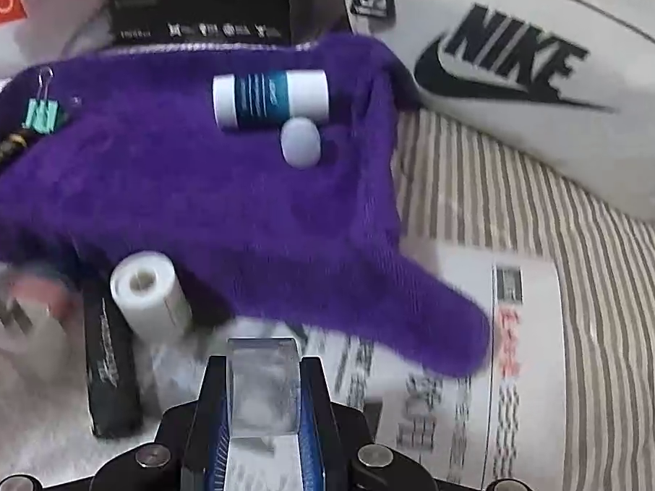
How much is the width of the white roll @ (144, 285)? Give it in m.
0.03 m
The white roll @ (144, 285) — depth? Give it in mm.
188 mm
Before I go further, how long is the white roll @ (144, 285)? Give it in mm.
41 mm
